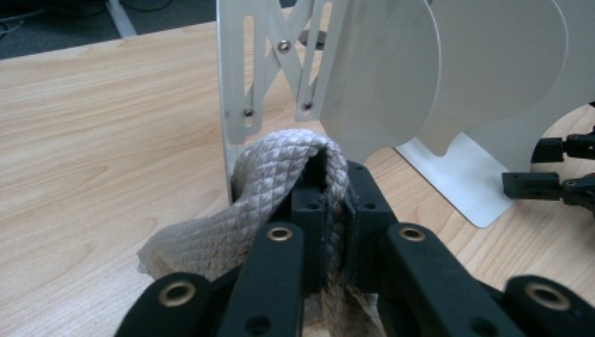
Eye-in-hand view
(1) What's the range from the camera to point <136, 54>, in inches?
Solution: 13.0
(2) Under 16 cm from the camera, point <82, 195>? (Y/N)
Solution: N
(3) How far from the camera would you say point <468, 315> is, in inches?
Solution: 1.9
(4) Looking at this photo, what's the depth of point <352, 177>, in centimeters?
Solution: 9.6
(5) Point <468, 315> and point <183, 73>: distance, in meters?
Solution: 0.334
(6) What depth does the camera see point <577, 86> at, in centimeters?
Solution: 22.7
